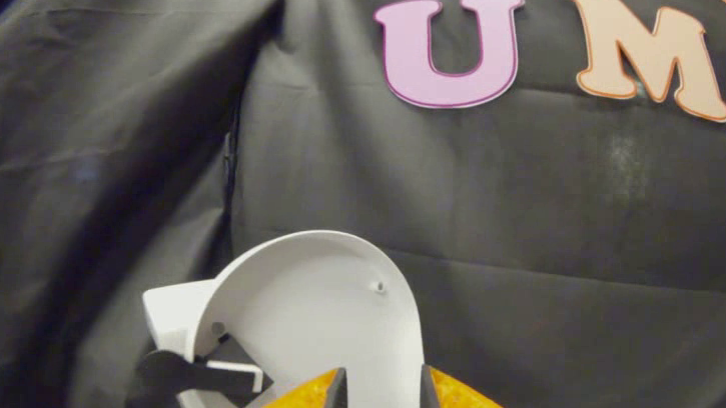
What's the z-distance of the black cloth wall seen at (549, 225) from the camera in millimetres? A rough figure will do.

467mm

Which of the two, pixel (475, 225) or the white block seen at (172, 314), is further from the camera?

Pixel (475, 225)

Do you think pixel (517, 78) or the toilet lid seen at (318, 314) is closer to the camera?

The toilet lid seen at (318, 314)

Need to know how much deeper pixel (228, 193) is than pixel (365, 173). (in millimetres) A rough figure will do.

121mm

